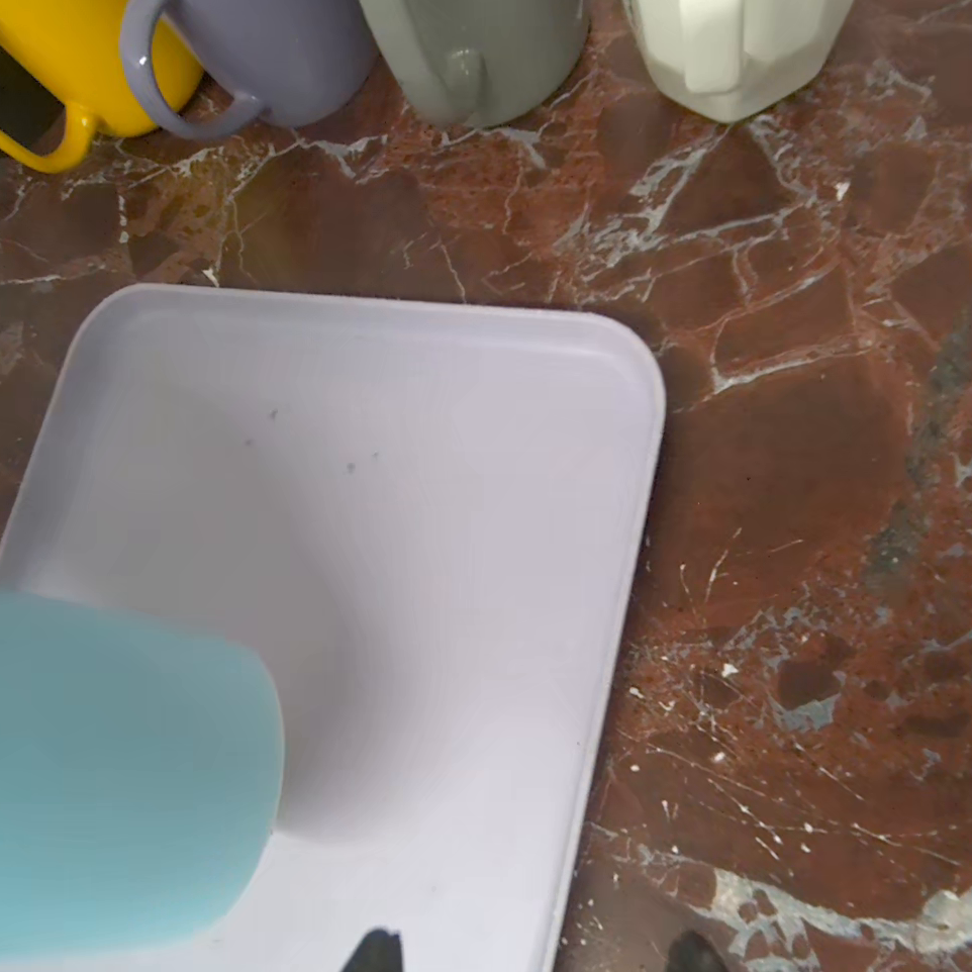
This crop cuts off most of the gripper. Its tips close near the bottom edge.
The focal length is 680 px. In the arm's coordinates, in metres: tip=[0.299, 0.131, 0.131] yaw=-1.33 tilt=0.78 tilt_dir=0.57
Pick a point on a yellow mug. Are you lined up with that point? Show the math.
Yellow mug: pixel (46, 9)
Spot straight below the gripper: (640, 853)
Offset right in the image ≈ -0.214 m
Offset up in the image ≈ 0.305 m
Image right, in the arm's axes = (cos(yaw), sin(yaw)) = (cos(-1.33), sin(-1.33)) = (0.238, -0.971)
Image up, in the arm's axes = (-sin(yaw), cos(yaw)) = (0.971, 0.238)
Move = offset right × image right + offset up × image up = -0.214 × (0.238, -0.971) + 0.305 × (0.971, 0.238) = (0.245, 0.280) m
Target = tip + move = (0.299, 0.131) + (0.245, 0.280) = (0.544, 0.411) m
Length of the move = √(0.245² + 0.280²) = 0.372 m
Lined up (within 0.02 m)? 0.372 ≥ 0.02, so no
